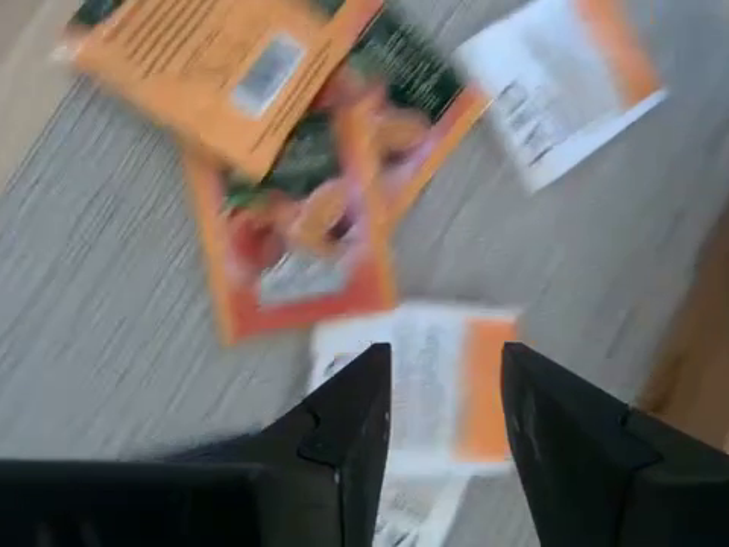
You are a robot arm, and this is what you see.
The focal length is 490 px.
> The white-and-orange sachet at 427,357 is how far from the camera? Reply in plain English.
Judging by eye, the white-and-orange sachet at 427,357 is 0.189 meters from the camera.
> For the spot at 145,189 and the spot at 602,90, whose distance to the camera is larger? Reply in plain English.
Ranking the spot at 145,189 and the spot at 602,90 by depth, the farther comes out as the spot at 602,90.
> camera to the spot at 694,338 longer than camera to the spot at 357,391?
Yes
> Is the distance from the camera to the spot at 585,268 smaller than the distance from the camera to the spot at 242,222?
No
